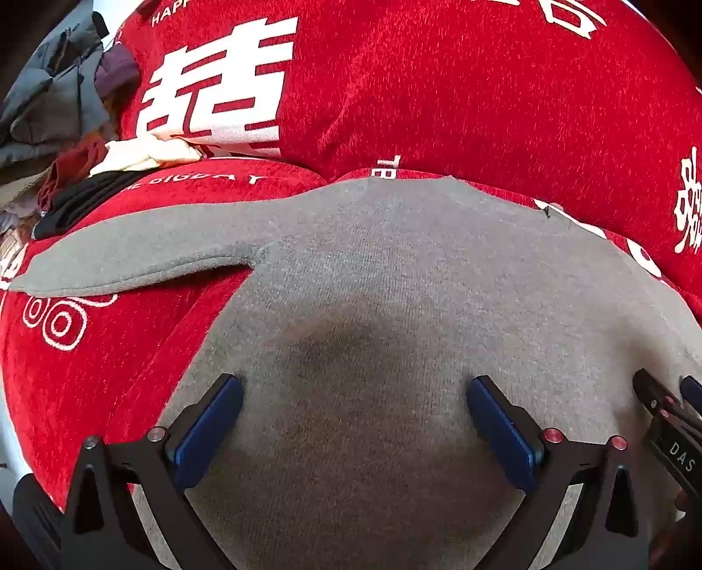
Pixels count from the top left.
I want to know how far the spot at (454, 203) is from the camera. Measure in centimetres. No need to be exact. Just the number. 25
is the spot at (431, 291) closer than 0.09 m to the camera No.
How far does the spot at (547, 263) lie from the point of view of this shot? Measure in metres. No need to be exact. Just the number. 0.18
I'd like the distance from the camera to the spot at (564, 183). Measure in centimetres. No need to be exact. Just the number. 25
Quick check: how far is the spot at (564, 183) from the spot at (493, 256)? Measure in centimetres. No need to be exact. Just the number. 23
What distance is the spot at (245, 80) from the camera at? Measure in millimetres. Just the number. 292
